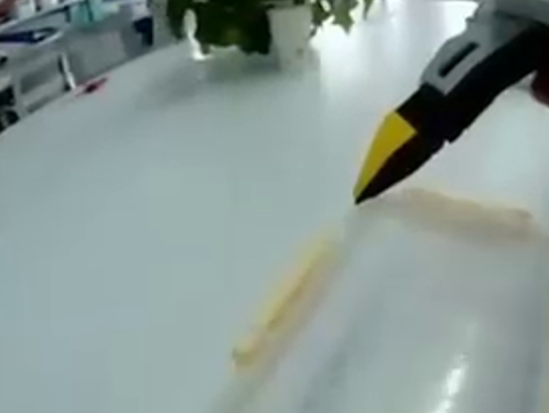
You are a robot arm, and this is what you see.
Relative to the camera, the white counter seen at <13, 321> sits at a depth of 11.7 inches.
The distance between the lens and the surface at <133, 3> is 203.2 inches.
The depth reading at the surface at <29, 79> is 95.5 inches.
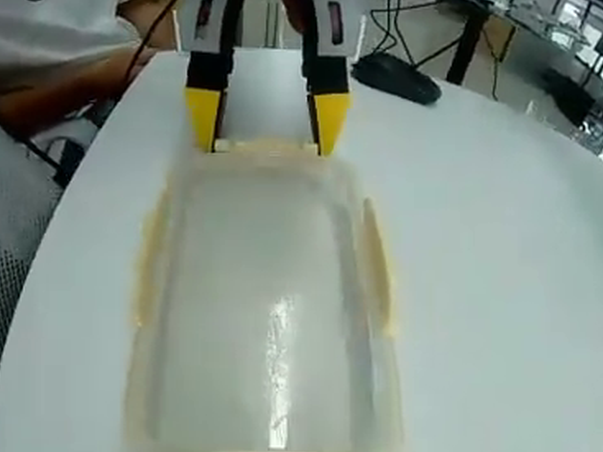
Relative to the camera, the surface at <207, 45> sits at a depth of 6.9 inches.
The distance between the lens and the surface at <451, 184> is 10.7 inches.
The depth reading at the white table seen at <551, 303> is 8.4 inches.
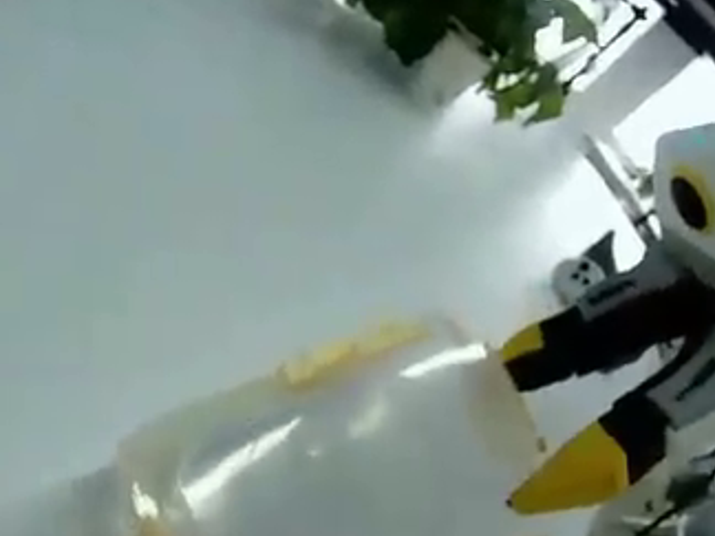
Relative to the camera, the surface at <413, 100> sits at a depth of 24.1 inches.
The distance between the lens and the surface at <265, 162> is 12.7 inches.
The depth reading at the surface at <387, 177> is 16.4 inches.
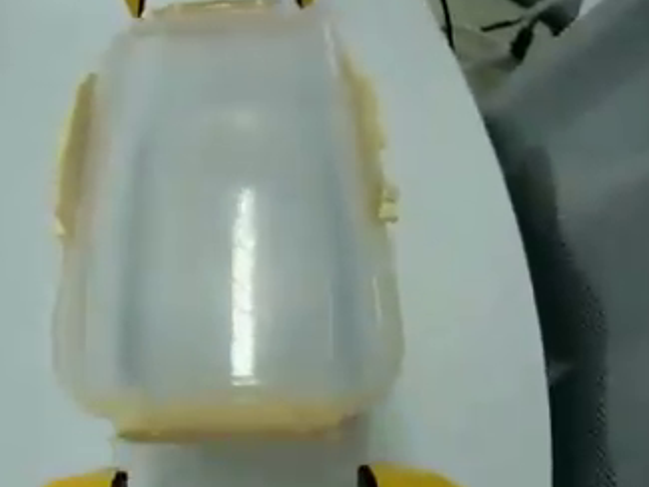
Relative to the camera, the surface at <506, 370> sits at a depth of 7.8 inches.
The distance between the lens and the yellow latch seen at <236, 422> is 6.7 inches.
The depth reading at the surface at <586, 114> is 8.3 inches.
